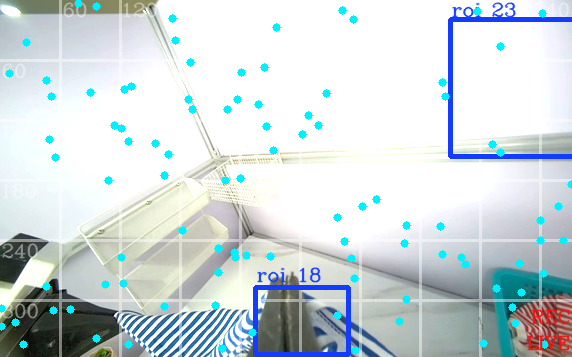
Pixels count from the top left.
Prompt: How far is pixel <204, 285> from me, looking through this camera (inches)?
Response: 32.3 inches.

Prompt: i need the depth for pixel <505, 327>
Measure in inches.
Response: 14.2 inches.

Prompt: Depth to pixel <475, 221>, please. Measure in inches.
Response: 16.8 inches.

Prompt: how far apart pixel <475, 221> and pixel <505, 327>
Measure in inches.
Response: 7.0 inches.

